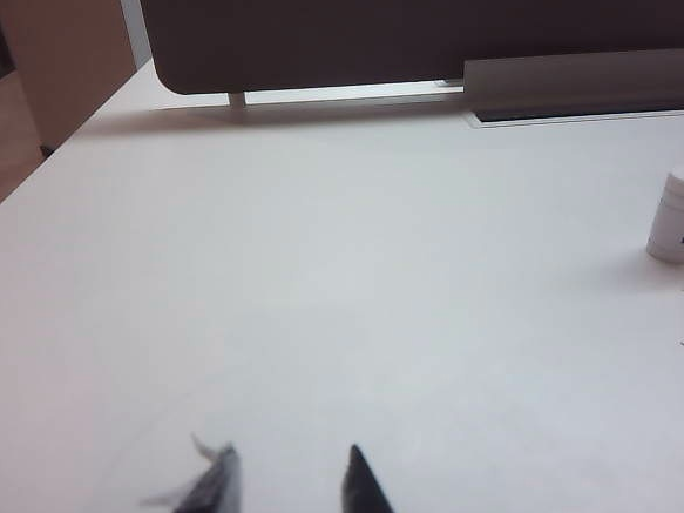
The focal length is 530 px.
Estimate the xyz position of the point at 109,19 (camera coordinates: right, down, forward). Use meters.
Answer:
(-0.437, -0.446, 1.010)

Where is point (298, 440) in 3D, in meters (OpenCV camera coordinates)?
(-0.022, 0.093, 0.270)

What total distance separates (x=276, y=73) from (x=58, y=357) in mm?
502

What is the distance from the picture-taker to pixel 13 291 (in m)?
0.39

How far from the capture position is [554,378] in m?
0.30

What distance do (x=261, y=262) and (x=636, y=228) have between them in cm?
30.2

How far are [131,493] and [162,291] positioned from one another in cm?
16.3

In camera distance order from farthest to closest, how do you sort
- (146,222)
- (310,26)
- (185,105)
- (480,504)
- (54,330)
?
1. (185,105)
2. (310,26)
3. (146,222)
4. (54,330)
5. (480,504)

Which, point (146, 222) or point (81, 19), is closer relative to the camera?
point (146, 222)

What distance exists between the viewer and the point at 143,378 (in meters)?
0.31

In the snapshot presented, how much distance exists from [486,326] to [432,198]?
184 mm

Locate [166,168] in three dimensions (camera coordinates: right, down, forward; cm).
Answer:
(-19.1, -9.5, 58.0)

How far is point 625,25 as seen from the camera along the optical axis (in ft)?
2.34

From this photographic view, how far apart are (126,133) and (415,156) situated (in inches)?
14.66

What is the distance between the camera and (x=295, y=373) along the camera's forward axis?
30.9 centimetres

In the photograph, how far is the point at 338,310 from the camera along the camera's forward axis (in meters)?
0.36

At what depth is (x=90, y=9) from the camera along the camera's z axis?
100.4cm

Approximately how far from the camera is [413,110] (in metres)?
0.71

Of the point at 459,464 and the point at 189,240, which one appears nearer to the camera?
the point at 459,464

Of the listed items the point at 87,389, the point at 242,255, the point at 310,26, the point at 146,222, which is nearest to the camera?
the point at 87,389

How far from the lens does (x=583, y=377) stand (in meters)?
0.30

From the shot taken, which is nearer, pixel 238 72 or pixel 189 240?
pixel 189 240

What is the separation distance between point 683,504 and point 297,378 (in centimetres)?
19.3
